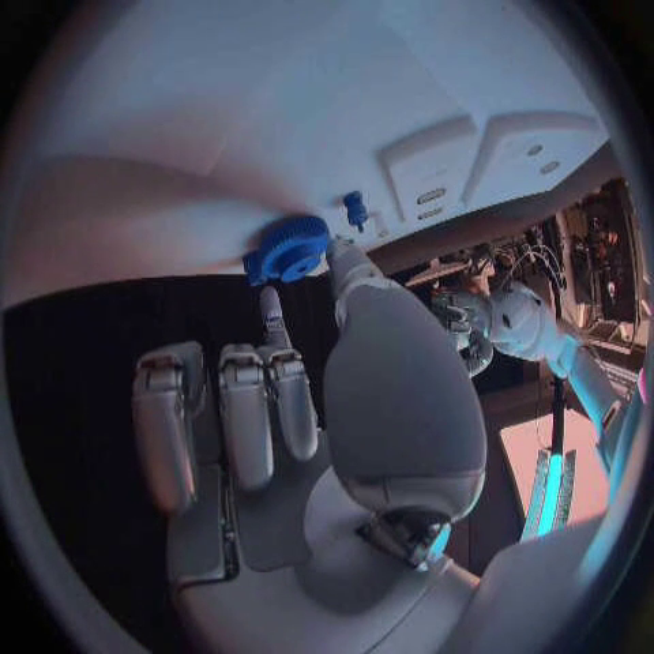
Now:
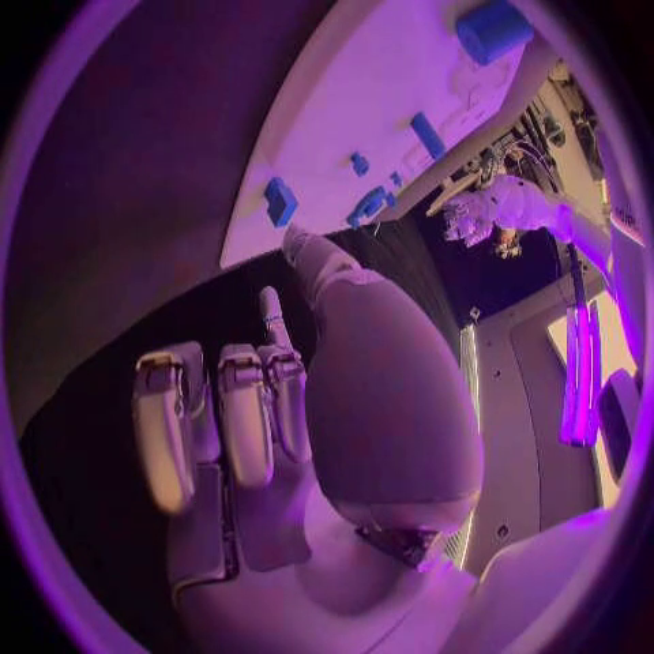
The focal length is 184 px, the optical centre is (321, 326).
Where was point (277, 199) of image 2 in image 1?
moved
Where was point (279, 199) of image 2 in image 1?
moved
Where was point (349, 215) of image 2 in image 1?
[246, 256]
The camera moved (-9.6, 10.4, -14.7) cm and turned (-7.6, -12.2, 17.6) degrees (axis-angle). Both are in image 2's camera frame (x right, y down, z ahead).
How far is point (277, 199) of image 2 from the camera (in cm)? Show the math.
Same point in image 1: it moved, so can't triangulate
Estimated depth ≈ 12.0 cm
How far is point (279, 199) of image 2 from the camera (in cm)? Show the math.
Same point in image 1: it moved, so can't triangulate
Estimated depth ≈ 11.9 cm
